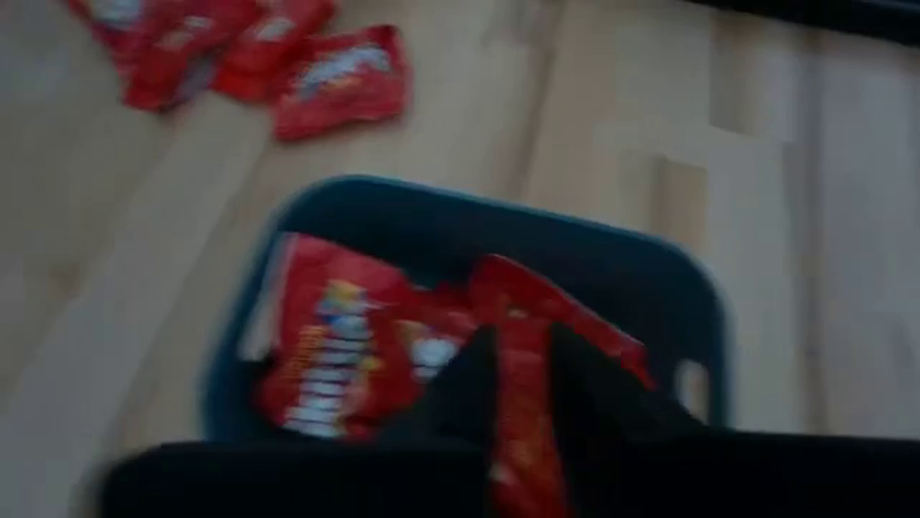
If the image is split into two equal columns numbered 0 and 1 from the right, which holds the red candy packet at (174,71), column 1 or column 0?
column 1
Hand placement for shoving the red candy packet at (174,71) away from the gripper: right or left side of it, from the camera's view?
right
